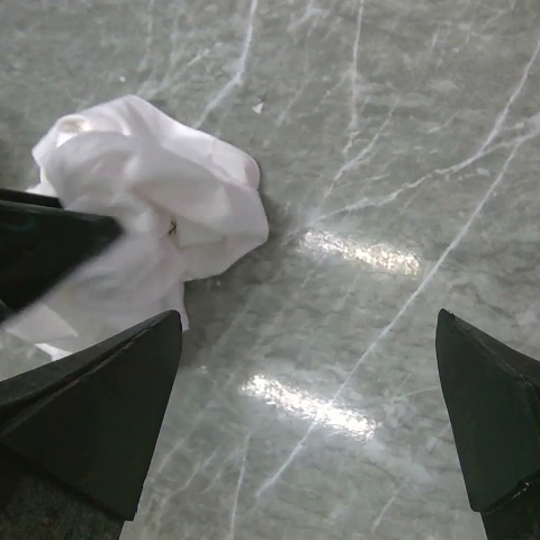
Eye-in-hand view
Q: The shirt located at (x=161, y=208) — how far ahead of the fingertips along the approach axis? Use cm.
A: 14.2 centimeters ahead.
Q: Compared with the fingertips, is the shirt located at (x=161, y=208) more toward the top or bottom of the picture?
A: The shirt located at (x=161, y=208) is nearer the top of the picture than the fingertips.
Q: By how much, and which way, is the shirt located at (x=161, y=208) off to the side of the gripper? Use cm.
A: 10.5 centimeters to the left, more or less.
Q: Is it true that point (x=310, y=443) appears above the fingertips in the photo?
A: No.
